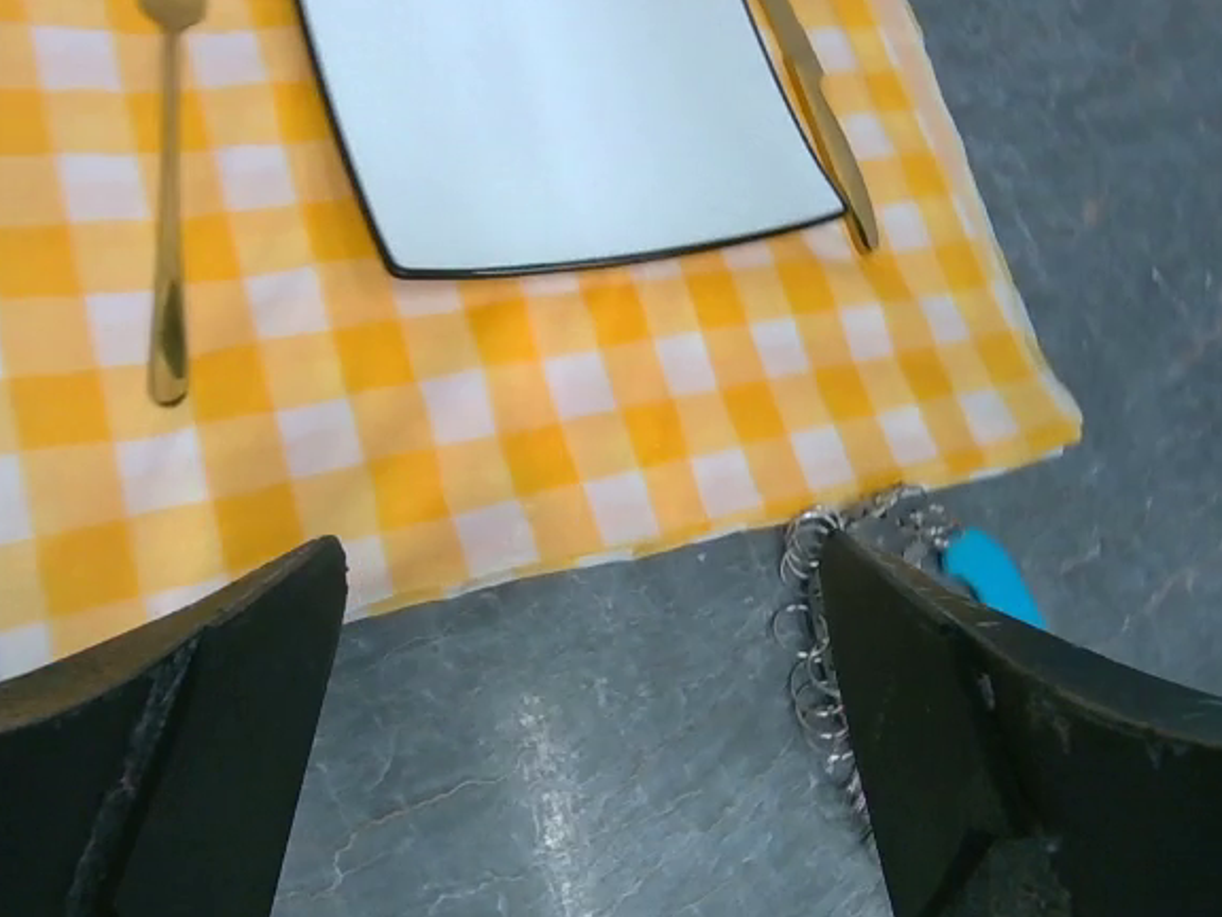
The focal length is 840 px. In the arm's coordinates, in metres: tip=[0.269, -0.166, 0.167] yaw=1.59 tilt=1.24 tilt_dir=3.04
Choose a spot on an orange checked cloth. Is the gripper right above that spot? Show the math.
Orange checked cloth: at (478, 429)
Where the gripper would land: (431, 650)
Offset right in the picture ≈ 0.011 m
Offset up in the picture ≈ 0.079 m
Picture right, in the arm's axes = (cos(yaw), sin(yaw)) = (cos(1.59), sin(1.59)) = (-0.019, 1.000)
Picture up, in the arm's axes = (-sin(yaw), cos(yaw)) = (-1.000, -0.019)
Move = offset right × picture right + offset up × picture up = 0.011 × (-0.019, 1.000) + 0.079 × (-1.000, -0.019) = (-0.079, 0.009) m
New position = tip + move = (0.269, -0.166) + (-0.079, 0.009) = (0.190, -0.157) m
Length of the move = √((-0.079)² + 0.009²) = 0.080 m
Lined up (within 0.02 m)? 0.080 ≥ 0.02, so no
